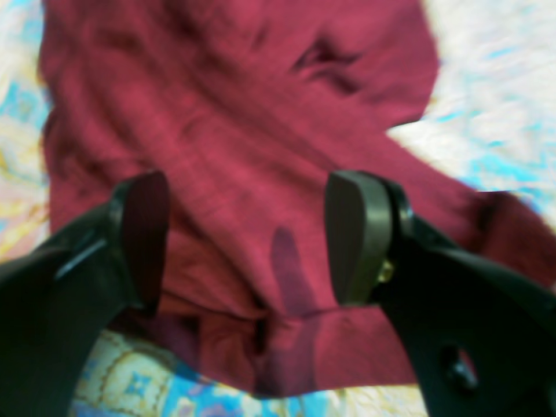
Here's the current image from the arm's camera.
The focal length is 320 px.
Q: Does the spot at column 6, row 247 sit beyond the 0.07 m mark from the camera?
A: yep
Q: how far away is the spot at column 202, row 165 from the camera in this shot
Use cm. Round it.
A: 20 cm
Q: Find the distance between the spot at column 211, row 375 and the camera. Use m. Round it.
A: 0.16 m
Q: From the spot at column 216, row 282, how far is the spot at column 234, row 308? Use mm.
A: 18 mm
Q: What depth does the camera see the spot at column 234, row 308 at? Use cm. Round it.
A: 18 cm
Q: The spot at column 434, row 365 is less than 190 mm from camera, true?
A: yep
